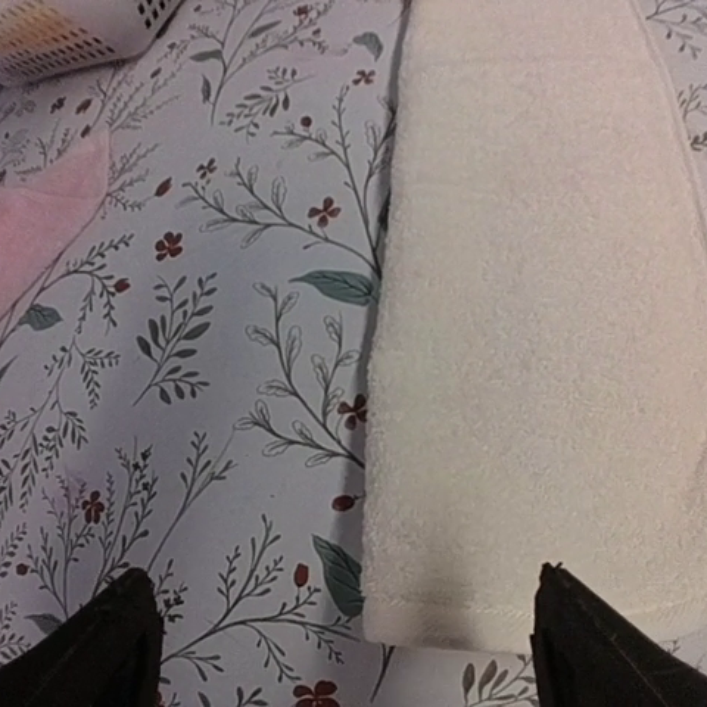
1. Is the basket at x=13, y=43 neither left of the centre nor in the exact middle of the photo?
no
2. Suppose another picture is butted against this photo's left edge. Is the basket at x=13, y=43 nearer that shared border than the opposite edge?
yes
